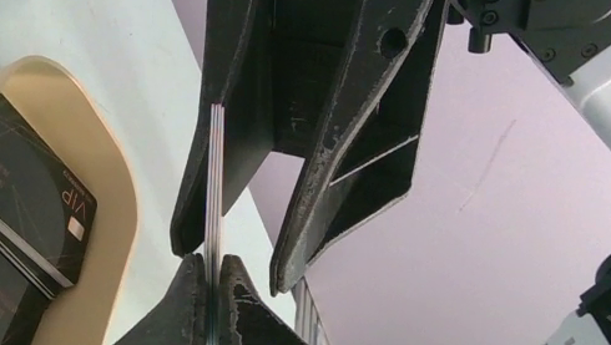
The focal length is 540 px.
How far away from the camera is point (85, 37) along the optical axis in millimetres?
345

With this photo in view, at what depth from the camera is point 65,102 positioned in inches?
9.41

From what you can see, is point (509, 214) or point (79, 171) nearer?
point (79, 171)

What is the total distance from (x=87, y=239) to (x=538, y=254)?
0.646 metres

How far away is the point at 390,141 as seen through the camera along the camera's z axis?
195 millimetres

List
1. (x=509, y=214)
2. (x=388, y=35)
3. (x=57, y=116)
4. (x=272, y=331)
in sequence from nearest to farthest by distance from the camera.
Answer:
(x=272, y=331)
(x=388, y=35)
(x=57, y=116)
(x=509, y=214)

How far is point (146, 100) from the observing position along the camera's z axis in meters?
0.415

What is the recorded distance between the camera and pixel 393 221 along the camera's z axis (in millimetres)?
737

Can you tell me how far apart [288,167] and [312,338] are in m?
0.241

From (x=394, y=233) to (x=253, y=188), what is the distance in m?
0.199

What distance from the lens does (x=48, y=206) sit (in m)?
0.228

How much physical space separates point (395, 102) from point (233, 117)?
0.058 meters

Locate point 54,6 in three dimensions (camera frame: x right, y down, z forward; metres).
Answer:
(-0.155, -0.103, 0.315)

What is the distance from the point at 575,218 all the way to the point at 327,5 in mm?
629

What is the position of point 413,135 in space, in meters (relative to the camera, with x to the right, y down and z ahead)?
(0.037, -0.013, 0.200)

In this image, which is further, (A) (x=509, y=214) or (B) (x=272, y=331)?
(A) (x=509, y=214)

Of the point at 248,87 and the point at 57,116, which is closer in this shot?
the point at 248,87

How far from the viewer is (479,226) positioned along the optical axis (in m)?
0.733

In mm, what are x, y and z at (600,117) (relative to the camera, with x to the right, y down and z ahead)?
(145, -27, 294)

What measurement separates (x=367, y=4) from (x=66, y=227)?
0.166 meters

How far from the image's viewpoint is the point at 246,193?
62.0cm

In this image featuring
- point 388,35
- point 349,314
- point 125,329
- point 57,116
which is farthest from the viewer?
point 349,314

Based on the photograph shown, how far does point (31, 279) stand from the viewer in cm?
21.3
